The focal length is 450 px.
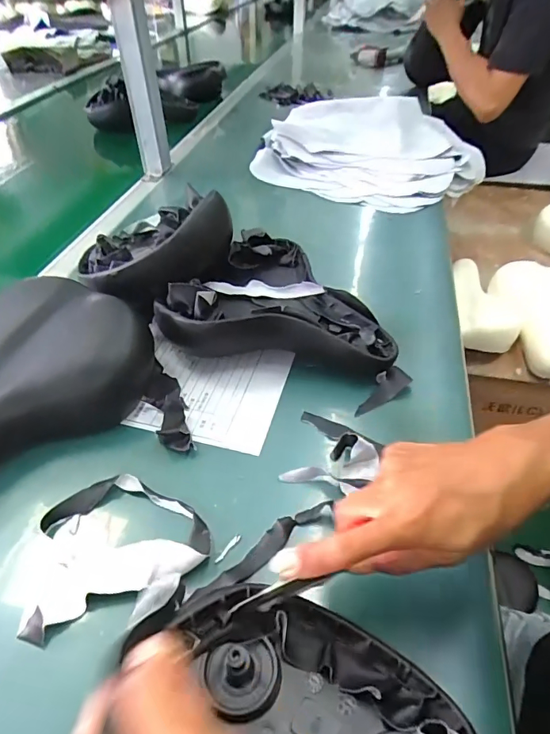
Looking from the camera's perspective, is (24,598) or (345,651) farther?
(24,598)

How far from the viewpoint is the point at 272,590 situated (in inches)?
10.19

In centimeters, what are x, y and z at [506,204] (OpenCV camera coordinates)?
(62.6, -44.0, 123.3)

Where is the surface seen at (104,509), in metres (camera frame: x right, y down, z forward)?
(-0.134, 0.112, 0.358)

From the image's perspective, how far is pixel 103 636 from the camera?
292mm

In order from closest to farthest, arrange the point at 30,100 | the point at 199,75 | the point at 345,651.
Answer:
the point at 345,651 < the point at 199,75 < the point at 30,100

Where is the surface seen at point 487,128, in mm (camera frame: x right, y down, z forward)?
(574, -644, 1226)

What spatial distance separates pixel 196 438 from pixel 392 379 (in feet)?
0.663

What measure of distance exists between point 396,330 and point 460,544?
1.025 feet

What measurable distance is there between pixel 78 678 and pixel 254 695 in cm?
12.0

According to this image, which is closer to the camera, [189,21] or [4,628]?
[4,628]

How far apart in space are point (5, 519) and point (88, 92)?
5.258ft

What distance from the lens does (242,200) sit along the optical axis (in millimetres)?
863

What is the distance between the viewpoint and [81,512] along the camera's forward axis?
0.355 meters

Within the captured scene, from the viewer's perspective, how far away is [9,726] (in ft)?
0.857

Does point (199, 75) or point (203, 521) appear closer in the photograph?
point (203, 521)

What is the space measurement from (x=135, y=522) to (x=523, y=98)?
1.477 meters

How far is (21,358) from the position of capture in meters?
0.393

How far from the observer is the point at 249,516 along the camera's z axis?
0.357 meters

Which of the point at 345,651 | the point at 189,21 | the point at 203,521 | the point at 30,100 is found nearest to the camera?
the point at 345,651

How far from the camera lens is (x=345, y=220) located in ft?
2.640

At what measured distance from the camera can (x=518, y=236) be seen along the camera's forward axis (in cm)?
109.4

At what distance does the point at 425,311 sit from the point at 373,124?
1.706 ft
